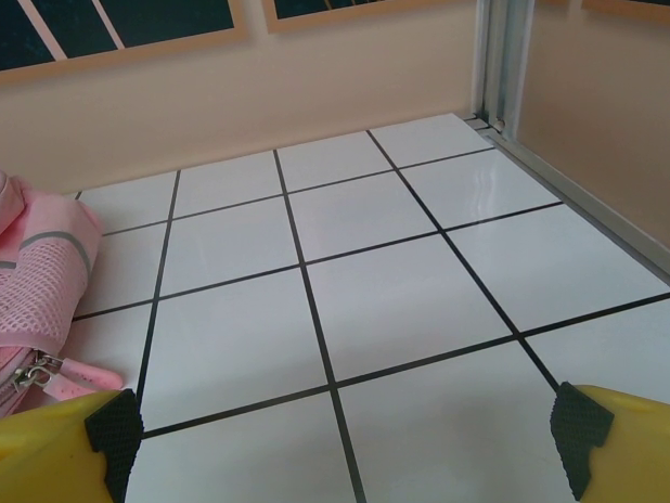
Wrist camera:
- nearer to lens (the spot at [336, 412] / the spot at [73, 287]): the spot at [336, 412]
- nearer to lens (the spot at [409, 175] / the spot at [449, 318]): the spot at [449, 318]
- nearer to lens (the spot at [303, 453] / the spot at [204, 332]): the spot at [303, 453]
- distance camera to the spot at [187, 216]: 37 cm
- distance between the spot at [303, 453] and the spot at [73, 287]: 17 cm
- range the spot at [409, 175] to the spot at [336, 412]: 23 cm
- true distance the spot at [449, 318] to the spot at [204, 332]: 14 cm
